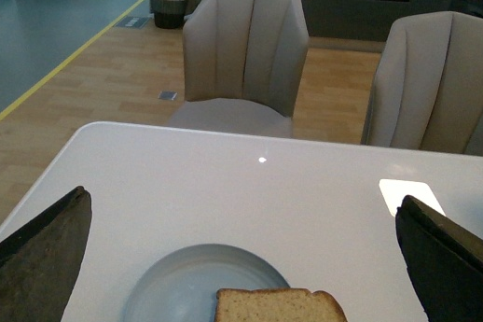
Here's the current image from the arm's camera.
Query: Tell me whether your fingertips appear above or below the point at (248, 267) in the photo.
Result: In the photo, the fingertips are above the point at (248, 267).
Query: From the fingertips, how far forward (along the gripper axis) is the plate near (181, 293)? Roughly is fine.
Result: The fingertips would come level with the plate near (181, 293) after a forward move of 8 inches.
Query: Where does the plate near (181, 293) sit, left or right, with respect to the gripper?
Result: From the hand's current position, the plate near (181, 293) is to the left.
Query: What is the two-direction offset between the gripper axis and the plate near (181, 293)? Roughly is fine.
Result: To line the gripper up with the plate near (181, 293) in its own frame, it should move 2 inches to the left and 13 inches down.
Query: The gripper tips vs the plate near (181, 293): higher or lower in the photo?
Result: The gripper tips are higher in the photo.
